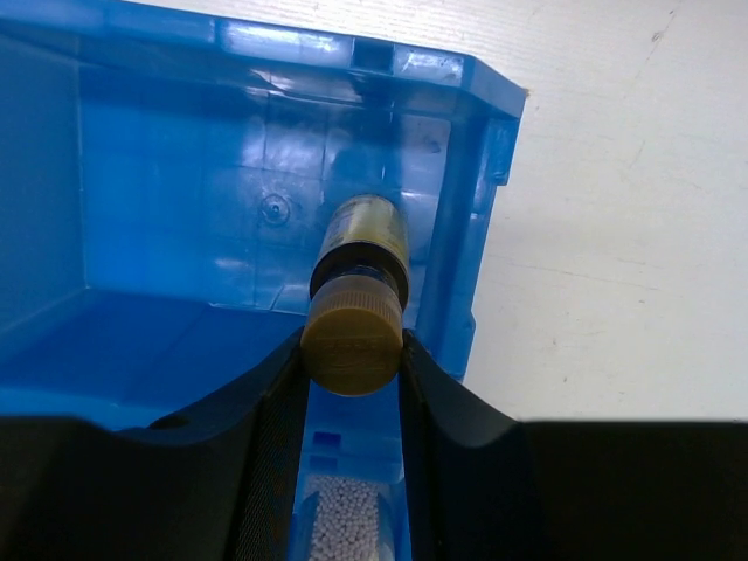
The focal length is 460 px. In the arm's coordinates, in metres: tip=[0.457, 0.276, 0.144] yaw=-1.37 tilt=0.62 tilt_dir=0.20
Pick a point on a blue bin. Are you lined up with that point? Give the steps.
Blue bin: at (182, 151)
Spot straight below the gripper: (354, 338)
Gap right in the image ≈ -0.102 m
Gap up in the image ≈ 0.062 m
Image right, in the arm's axes = (cos(yaw), sin(yaw)) = (cos(-1.37), sin(-1.37)) = (0.199, -0.980)
Image up, in the arm's axes = (-sin(yaw), cos(yaw)) = (0.980, 0.199)
Move = gap right × image right + gap up × image up = -0.102 × (0.199, -0.980) + 0.062 × (0.980, 0.199) = (0.040, 0.112) m
New position = tip + move = (0.457, 0.276) + (0.040, 0.112) = (0.497, 0.388) m
Distance to move = √(0.040² + 0.112²) = 0.119 m
Lined up (within 0.02 m)? 0.119 ≥ 0.02, so no
